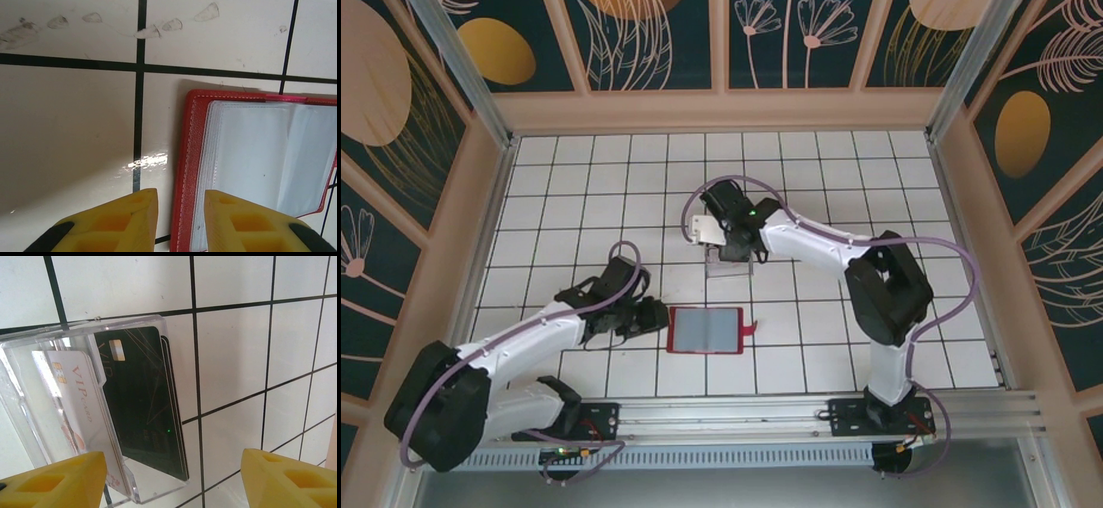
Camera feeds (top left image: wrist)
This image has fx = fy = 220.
- fingertips to the red card holder seen at (x=185, y=168) along approach axis (centimetres): 2.8
